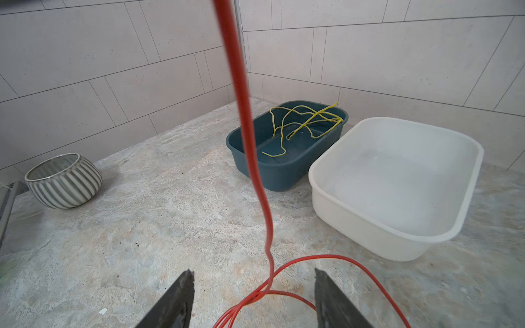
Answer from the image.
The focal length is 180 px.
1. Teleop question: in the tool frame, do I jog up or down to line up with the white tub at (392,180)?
down
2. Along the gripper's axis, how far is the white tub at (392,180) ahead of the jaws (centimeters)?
~21.5 cm
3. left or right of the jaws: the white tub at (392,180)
right
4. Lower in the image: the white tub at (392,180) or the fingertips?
the fingertips
